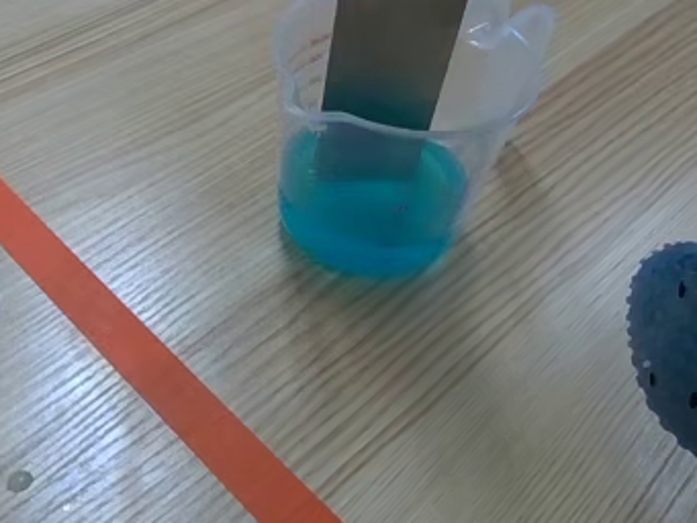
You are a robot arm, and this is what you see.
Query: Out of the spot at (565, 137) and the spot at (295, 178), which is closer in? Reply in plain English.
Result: the spot at (295, 178)
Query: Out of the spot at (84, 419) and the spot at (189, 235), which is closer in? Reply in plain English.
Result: the spot at (84, 419)
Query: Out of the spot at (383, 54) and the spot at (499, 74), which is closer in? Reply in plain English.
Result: the spot at (383, 54)
